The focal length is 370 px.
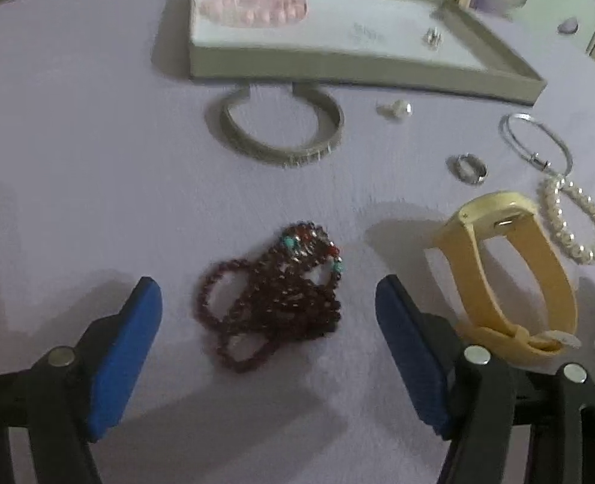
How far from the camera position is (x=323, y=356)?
0.127 meters

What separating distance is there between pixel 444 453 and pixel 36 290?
16.4 centimetres

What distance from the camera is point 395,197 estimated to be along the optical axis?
0.577 ft

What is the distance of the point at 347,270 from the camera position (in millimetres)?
148

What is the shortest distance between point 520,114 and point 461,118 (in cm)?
7.7

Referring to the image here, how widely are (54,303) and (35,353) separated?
0.021 meters

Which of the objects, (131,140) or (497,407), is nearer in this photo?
(497,407)

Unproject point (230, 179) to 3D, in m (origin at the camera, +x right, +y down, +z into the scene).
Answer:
(-0.031, -0.028, 0.165)

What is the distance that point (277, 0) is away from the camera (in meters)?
0.289

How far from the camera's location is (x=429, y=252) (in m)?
0.160

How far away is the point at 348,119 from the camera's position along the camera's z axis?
20.6 cm

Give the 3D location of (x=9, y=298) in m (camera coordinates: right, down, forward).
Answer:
(-0.112, 0.027, 0.112)

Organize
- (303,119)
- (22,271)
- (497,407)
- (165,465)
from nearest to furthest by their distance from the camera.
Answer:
(497,407) → (165,465) → (22,271) → (303,119)

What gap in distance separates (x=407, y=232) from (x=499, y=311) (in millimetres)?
58

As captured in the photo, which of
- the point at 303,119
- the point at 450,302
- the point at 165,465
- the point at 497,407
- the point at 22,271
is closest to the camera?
the point at 497,407

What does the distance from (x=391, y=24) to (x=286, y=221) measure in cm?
27.3

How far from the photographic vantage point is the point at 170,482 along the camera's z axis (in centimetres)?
9.3

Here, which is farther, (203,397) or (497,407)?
(203,397)

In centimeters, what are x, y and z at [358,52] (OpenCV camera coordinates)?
(3.9, -11.5, 20.3)

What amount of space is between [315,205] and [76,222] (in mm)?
106

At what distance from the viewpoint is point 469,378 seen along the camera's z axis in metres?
0.073

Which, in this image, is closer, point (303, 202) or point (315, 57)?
point (303, 202)

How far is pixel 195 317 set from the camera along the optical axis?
126mm
